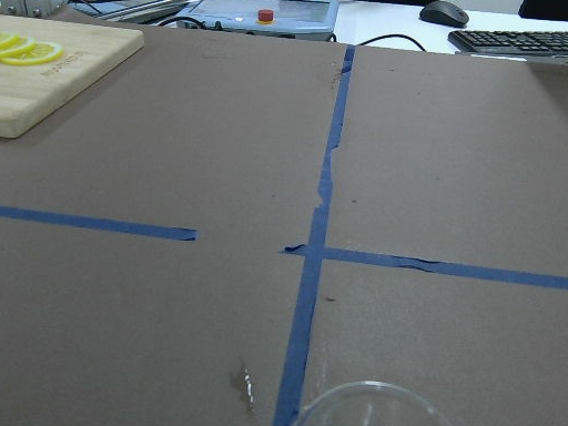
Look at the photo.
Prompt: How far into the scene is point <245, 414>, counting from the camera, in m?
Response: ~0.216 m

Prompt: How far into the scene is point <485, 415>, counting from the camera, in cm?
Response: ~21.9 cm

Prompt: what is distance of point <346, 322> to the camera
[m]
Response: ~0.259 m

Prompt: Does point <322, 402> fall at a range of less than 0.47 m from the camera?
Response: yes

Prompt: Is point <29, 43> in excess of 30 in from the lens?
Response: no

